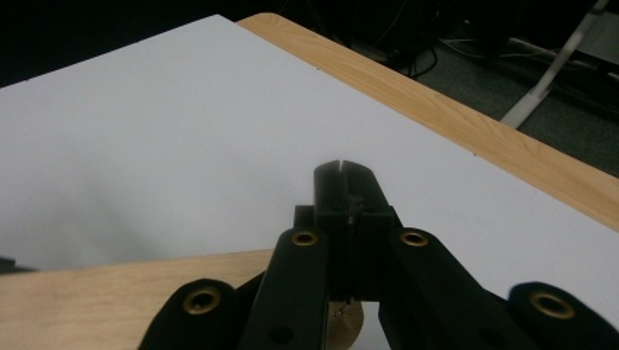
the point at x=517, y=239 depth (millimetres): 241
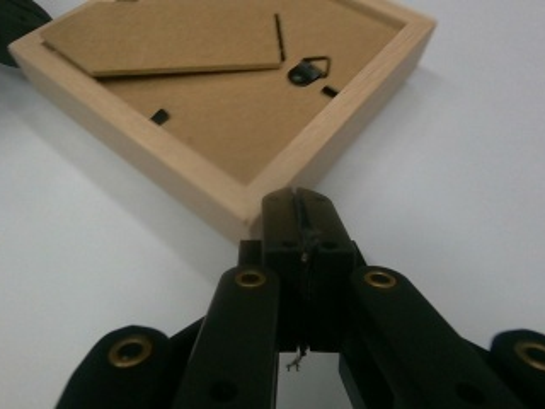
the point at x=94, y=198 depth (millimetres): 139
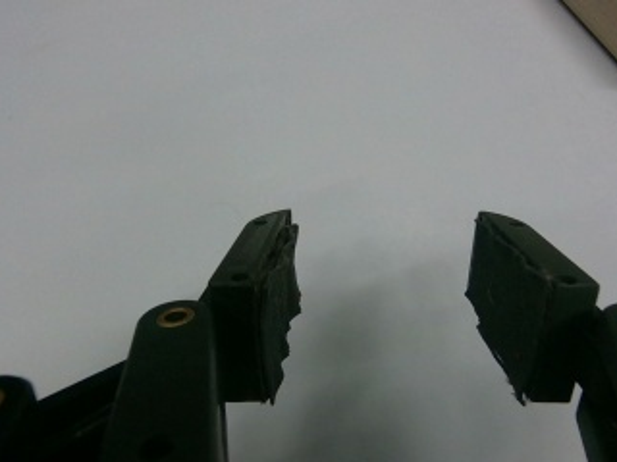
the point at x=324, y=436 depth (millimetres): 128
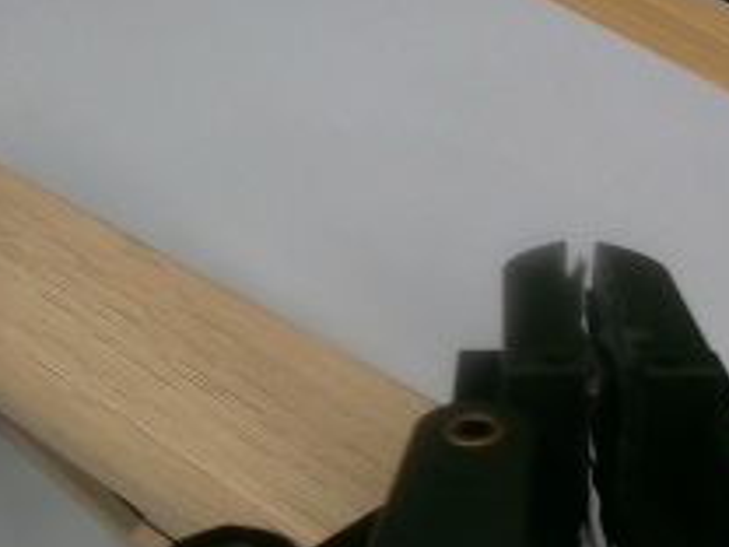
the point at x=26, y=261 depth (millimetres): 131
